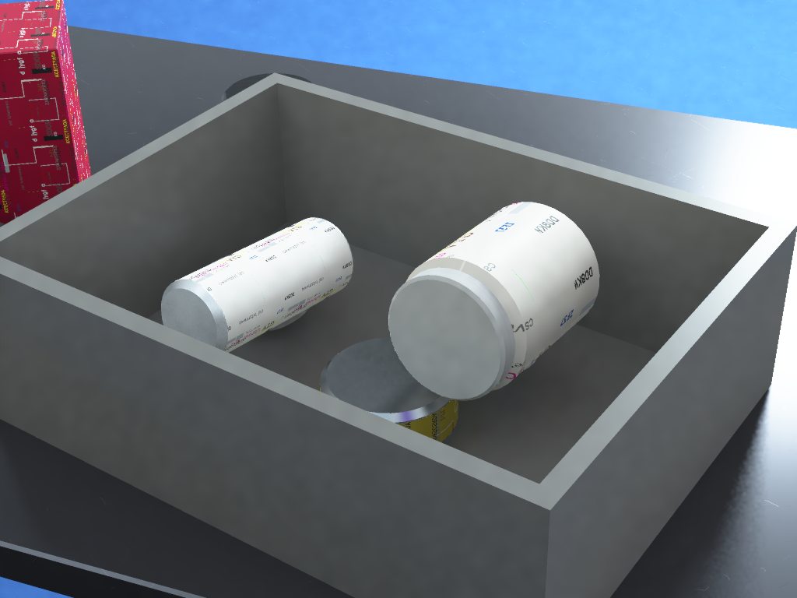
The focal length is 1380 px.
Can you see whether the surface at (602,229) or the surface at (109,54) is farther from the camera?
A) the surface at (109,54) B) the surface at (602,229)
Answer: A
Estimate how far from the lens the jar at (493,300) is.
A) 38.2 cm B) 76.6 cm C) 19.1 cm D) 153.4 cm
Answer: B
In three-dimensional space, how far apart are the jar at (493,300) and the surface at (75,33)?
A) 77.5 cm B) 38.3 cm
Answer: A
